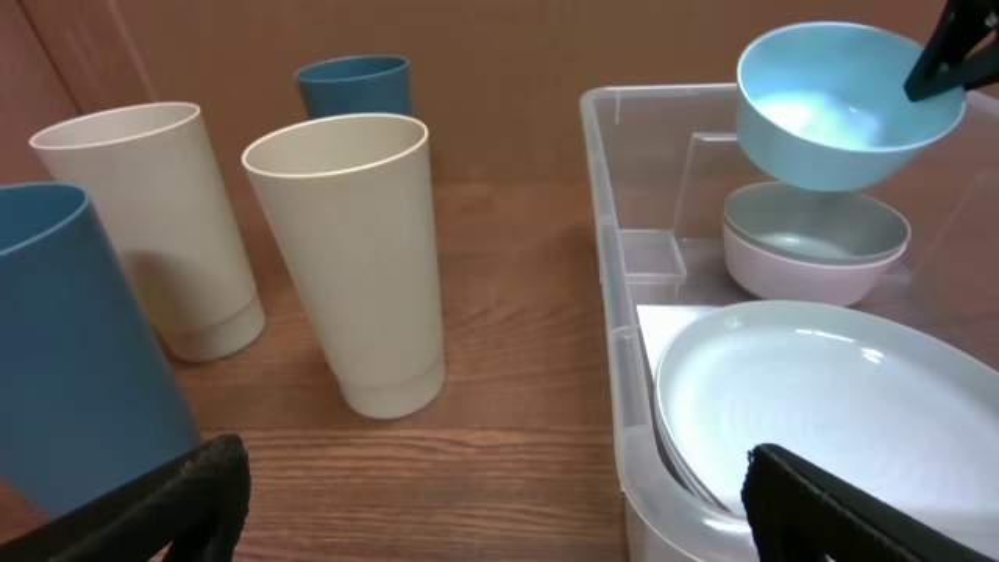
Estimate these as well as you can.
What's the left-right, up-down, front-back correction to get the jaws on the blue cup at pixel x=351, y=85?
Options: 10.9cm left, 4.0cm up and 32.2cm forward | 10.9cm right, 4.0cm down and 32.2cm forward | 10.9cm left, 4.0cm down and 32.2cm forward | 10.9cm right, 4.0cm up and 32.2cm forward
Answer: 10.9cm left, 4.0cm up and 32.2cm forward
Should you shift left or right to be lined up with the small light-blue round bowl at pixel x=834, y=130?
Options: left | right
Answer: right
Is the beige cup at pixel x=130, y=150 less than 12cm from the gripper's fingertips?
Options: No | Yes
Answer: No
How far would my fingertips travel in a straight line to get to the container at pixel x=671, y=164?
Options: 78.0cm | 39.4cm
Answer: 39.4cm
